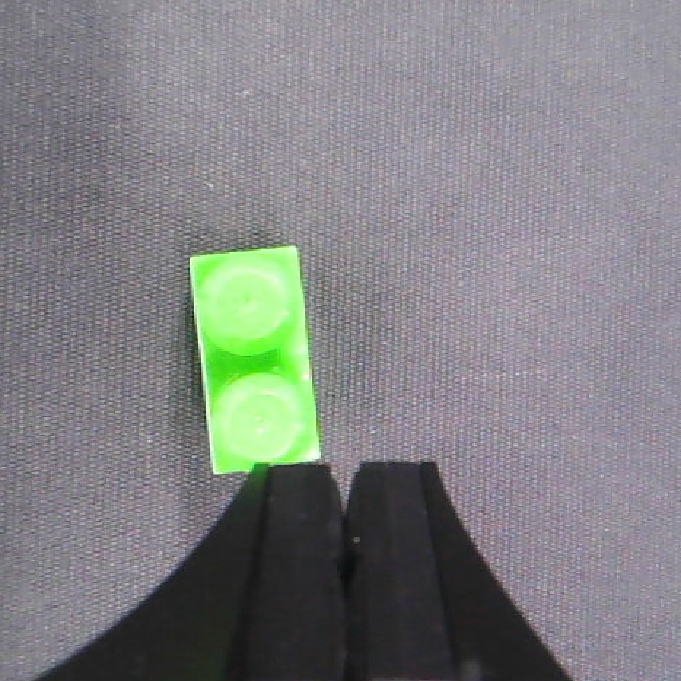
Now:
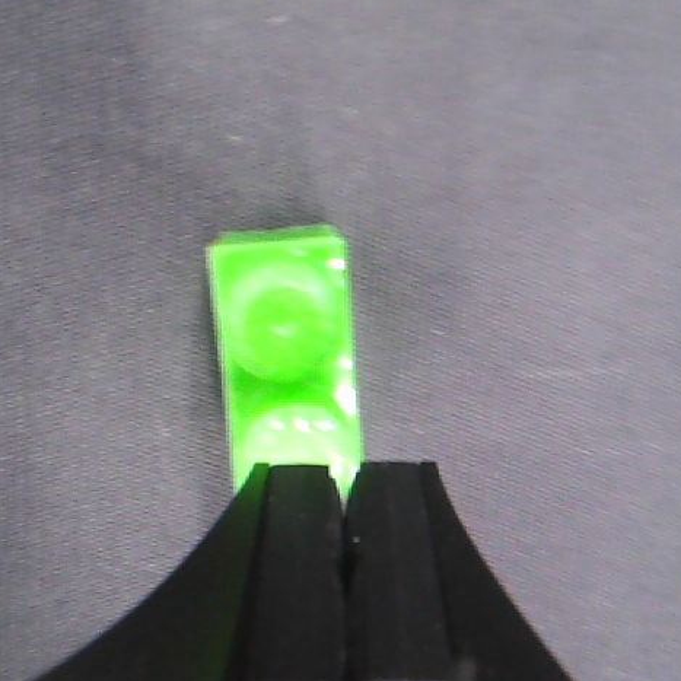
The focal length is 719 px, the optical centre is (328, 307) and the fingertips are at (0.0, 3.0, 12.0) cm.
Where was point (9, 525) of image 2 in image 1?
[6, 532]
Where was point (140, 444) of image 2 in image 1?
[126, 450]
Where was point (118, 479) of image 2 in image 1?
[106, 484]
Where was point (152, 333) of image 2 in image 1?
[139, 350]
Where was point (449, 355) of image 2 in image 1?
[395, 362]
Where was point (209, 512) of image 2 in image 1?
[187, 514]
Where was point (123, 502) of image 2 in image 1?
[110, 506]
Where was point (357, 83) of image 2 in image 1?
[310, 140]
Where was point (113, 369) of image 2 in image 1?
[104, 383]
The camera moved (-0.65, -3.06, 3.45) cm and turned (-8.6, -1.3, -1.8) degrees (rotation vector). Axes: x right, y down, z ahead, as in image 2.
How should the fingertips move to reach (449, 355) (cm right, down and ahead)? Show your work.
In image 1: (395, 362)
Lens distortion: small
Corrected for the turn = (395, 362) rotated by (8.6, 1.3, 1.8) degrees = (411, 256)
Shift in y = 256 - 355 = -99 px
Pixels from centre = 256 - 307 = -51 px
Depth = (focal length * move down - pixels from centre * move ahead) / shift = (719 * (-3.06) - (-51) * 3.45) / (-99) = (-2200.14 - (-175.95)) / (-99) = -2024.19 / (-99) = 20.4 cm
Right of the camera = (x - centre x) * depth / focal length = (449 - 328) * 20.4 / 719 = 3.4 cm
Down from the camera = (y - centre y) * depth / focal length = (355 - 307) * 20.4 / 719 = 1.4 cm
Offset = (right, down, depth) - fingertips = (3.4, 1.4, 20.4) - (0.0, 3.0, 12.0) = (3.4, -1.6, 8.4) cm
Would the fingertips close on that exact spot? no
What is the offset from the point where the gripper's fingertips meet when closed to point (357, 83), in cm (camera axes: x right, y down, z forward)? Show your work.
In image 1: (310, 140)
Lens distortion: small
Corrected for the turn = (310, 140) rotated by (8.6, 1.3, 1.8) degrees = (333, 21)
Shift in y = 21 - 83 = -62 px
Pixels from centre = 21 - 307 = -286 px
Depth = (focal length * move down - pixels from centre * move ahead) / shift = (719 * (-3.06) - (-286) * 3.45) / (-62) = (-2200.14 - (-986.7)) / (-62) = -1213.44 / (-62) = 19.6 cm
Right of the camera = (x - centre x) * depth / focal length = (357 - 328) * 19.6 / 719 = 0.8 cm
Down from the camera = (y - centre y) * depth / focal length = (83 - 307) * 19.6 / 719 = -6.1 cm
Offset = (right, down, depth) - fingertips = (0.8, -6.1, 19.6) - (0.0, 3.0, 12.0) = (0.8, -9.1, 7.6) cm
Would the fingertips close on that exact spot? no
